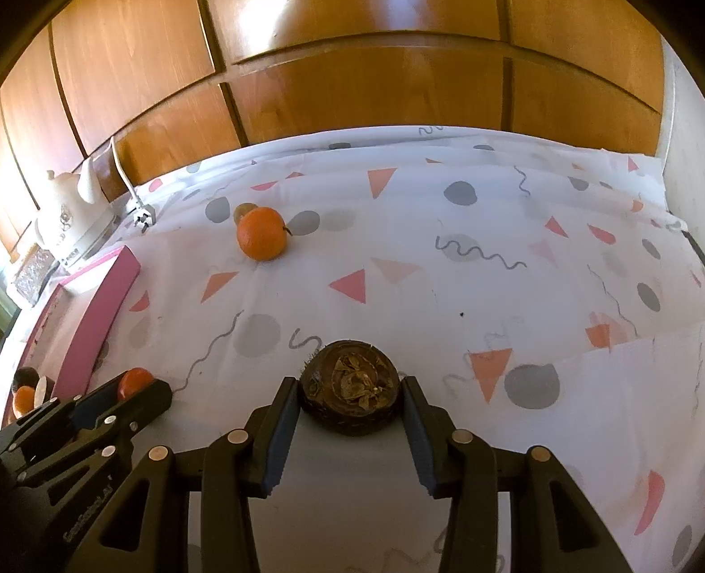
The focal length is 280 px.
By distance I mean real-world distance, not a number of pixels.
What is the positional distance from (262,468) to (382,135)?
1.191ft

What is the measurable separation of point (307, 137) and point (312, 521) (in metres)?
0.393

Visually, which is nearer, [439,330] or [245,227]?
[439,330]

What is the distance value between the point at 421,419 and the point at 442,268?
11.0cm

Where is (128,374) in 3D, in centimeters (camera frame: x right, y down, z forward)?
(-13.2, 4.8, 11.6)

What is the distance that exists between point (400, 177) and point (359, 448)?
20.6 centimetres

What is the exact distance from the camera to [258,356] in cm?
14.2

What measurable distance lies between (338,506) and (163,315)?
7.01 inches

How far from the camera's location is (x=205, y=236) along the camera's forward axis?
237 millimetres

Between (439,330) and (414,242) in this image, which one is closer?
(439,330)

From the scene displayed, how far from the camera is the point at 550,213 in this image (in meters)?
0.198

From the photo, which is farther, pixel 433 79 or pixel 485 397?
pixel 433 79

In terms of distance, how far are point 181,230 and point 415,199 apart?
239 mm

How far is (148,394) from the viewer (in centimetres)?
10.9

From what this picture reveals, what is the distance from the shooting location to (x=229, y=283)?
18.8 cm

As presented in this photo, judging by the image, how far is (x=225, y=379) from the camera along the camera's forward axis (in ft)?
0.437

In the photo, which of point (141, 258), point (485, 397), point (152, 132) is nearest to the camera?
point (485, 397)

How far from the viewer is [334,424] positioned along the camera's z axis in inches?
3.96

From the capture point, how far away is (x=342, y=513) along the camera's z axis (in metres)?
0.083

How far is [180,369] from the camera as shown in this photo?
0.139 meters

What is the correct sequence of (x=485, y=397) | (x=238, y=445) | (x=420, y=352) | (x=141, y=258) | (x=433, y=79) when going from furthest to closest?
(x=433, y=79)
(x=141, y=258)
(x=420, y=352)
(x=485, y=397)
(x=238, y=445)

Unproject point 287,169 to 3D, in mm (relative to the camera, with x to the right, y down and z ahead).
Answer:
(-77, -142, 308)

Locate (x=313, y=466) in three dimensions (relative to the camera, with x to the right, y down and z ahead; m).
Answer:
(-0.016, 0.076, 0.099)
